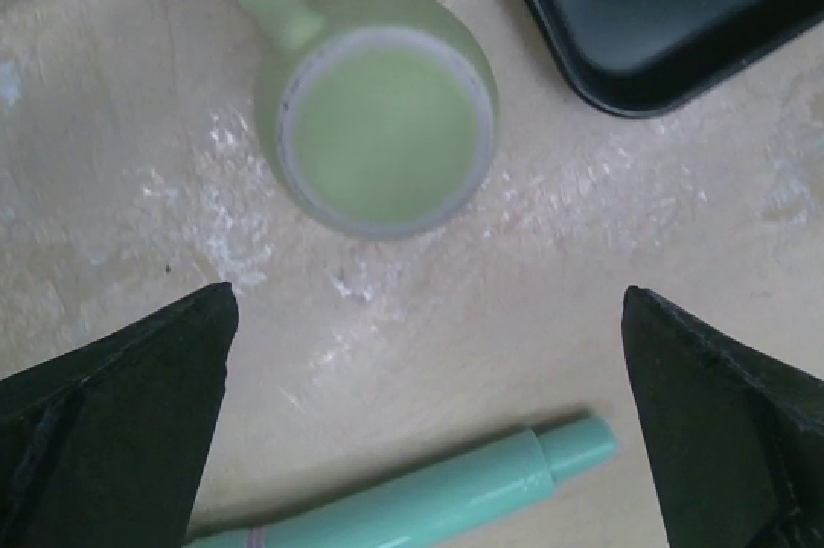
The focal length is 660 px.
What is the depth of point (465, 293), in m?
0.30
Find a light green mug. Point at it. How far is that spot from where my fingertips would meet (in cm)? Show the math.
Where the fingertips would meet: at (428, 297), depth ≈ 14.8 cm
Light green mug: at (375, 84), depth ≈ 16.6 cm
Forward = object depth − fingertip depth = 16.6 − 14.8 = 1.8 cm
Right of the fingertips ≈ -1.4 cm
Down from the fingertips ≈ -5.1 cm
Total distance = √(forward² + right² + down²) = √(1.8² + (-1.4)² + (-5.1)²) = 5.6 cm
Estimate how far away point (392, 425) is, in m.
0.31
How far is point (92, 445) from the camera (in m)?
0.09
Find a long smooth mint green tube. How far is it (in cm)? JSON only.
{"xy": [465, 492], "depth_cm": 29.8}
